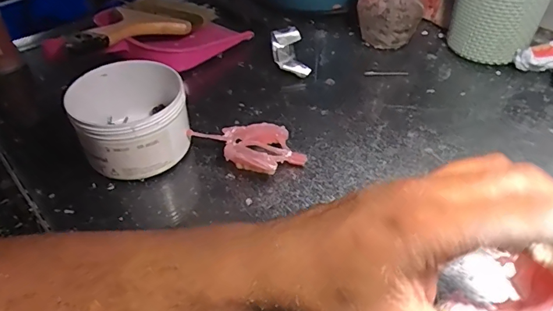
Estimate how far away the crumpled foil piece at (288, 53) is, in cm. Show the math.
Edges: (287, 27), (303, 78)
True span ≈ 6.0 cm
Span in the image = √((303 - 287)² + (78 - 27)²) = 53 px
Focal length ≈ 440 px
Distance = focal length · true span / span in the image = 440 · 6.0 / 53 = 49.8 cm
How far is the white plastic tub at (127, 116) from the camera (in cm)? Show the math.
Edges: (64, 110), (187, 111)
True span ≈ 10.4 cm
Span in the image = √((187 - 64)² + (111 - 110)²) = 123 px
Distance = focal length · true span / span in the image = 440 · 10.4 / 123 = 37.2 cm
